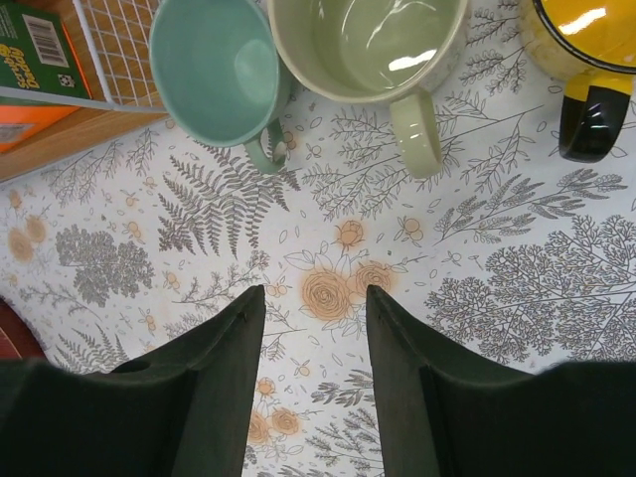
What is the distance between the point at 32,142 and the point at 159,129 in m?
0.139

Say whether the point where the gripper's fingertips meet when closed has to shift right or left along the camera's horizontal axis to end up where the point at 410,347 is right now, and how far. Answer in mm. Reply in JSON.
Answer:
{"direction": "right", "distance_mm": 22}

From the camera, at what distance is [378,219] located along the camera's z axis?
0.907 feet

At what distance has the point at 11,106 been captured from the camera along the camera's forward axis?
0.918 ft

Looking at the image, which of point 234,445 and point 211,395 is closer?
point 211,395

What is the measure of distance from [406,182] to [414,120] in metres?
0.089

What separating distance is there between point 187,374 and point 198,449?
0.048 feet

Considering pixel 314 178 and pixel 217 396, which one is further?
pixel 314 178

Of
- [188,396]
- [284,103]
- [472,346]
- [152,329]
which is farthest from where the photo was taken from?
[152,329]

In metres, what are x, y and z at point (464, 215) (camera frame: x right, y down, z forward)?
(0.095, -0.018, 0.254)

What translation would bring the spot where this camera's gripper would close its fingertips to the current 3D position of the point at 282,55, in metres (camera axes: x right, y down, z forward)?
(-0.015, -0.105, 0.029)

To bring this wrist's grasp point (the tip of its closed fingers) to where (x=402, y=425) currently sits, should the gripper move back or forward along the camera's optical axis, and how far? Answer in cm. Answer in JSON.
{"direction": "back", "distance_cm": 6.7}

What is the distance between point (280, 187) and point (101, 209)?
7.66 inches

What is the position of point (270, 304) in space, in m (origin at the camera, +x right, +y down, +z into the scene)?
(-0.040, 0.052, 0.331)

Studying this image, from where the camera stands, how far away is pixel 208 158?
1.028 ft

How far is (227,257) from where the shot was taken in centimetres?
33.4

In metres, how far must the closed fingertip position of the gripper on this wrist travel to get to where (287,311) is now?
0.183

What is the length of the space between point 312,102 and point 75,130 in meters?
0.220

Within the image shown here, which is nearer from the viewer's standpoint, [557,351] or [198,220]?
[557,351]

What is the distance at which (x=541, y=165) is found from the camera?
0.231 m

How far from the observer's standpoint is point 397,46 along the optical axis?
238 mm

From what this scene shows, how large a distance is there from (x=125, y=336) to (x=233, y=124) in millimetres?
277

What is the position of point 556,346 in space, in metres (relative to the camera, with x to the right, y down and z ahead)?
(0.158, 0.068, 0.256)

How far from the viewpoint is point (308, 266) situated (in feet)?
1.008

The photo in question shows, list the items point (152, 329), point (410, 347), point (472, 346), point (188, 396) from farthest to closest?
point (152, 329) > point (472, 346) > point (410, 347) > point (188, 396)

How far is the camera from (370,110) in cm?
25.8

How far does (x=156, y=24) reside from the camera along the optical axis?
229 millimetres
